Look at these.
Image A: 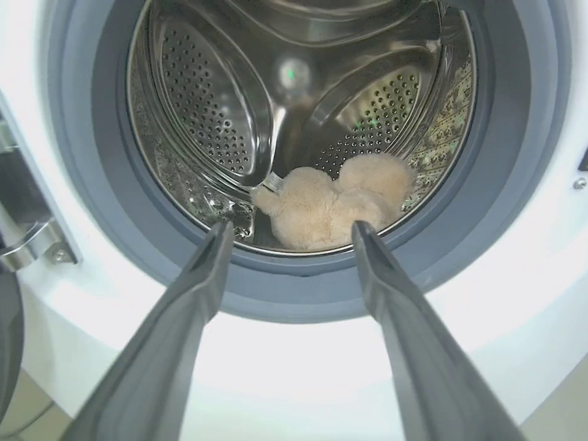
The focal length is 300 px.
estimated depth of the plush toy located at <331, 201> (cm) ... 45.5
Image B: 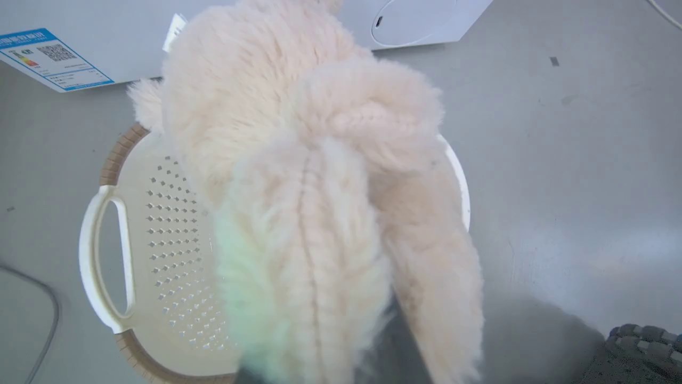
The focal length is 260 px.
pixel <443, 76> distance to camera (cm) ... 45.4
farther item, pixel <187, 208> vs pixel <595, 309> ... pixel <595, 309>
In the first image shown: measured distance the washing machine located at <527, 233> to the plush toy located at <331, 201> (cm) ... 25.4
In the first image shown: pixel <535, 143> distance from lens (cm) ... 19.8
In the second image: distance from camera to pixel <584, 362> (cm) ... 39.4
